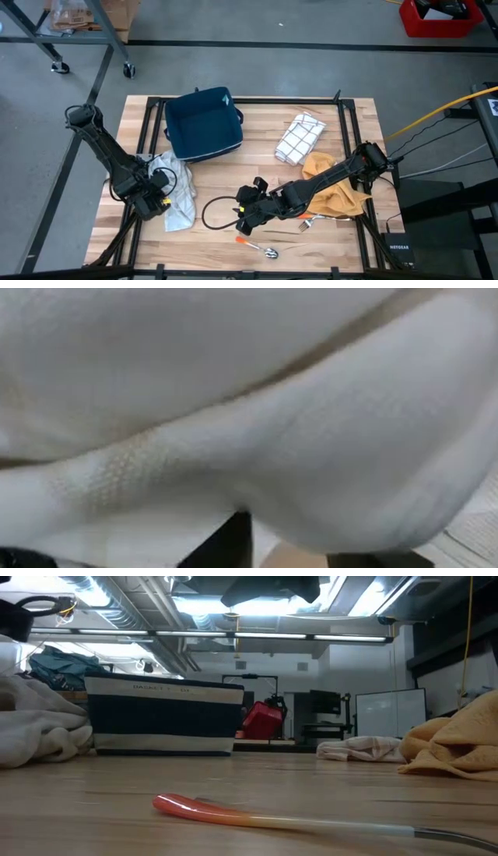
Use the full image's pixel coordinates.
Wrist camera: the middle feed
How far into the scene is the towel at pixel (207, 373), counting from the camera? 0.092 m.
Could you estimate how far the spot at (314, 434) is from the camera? 0.088 m.
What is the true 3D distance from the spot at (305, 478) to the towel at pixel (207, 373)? 0.031 m.
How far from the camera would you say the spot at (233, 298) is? 0.086 m.
